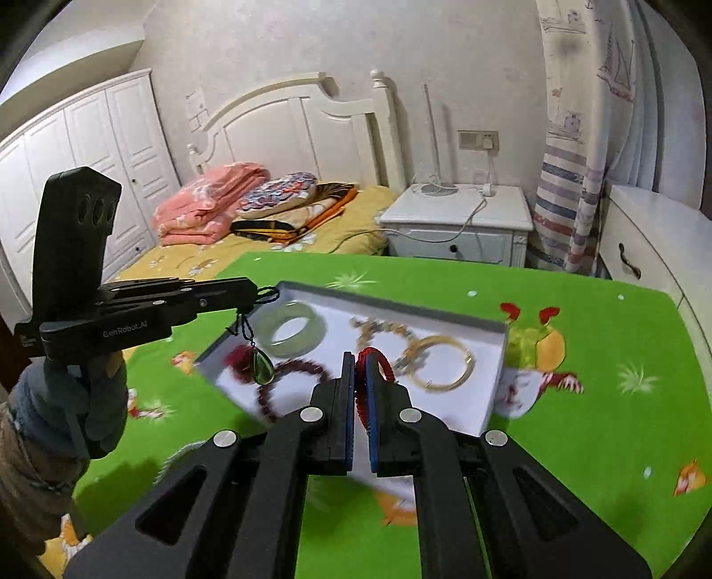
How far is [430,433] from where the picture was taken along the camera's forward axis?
6.9cm

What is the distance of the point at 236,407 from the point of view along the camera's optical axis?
251mm

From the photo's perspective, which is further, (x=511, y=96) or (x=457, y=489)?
(x=511, y=96)

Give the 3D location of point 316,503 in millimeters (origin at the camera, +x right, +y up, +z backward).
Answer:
(-32, -161, -165)

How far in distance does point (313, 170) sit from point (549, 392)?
143.6cm

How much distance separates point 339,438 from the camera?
0.072 meters

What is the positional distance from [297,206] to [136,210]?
66.54 inches

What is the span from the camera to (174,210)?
4.155ft

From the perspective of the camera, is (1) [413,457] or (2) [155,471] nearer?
(1) [413,457]

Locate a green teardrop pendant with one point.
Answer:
[263, 372]

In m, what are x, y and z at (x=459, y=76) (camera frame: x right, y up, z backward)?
(0.409, 0.883, -0.794)

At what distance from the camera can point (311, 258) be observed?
1.540ft

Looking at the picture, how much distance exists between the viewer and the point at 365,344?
283 millimetres

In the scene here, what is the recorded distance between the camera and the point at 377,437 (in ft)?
0.241

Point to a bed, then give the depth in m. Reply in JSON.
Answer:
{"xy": [222, 254], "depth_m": 1.044}

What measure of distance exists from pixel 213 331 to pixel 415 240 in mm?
742

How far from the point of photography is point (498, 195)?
91.8 cm

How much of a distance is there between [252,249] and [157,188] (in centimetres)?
165.3

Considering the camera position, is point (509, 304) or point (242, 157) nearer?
point (509, 304)
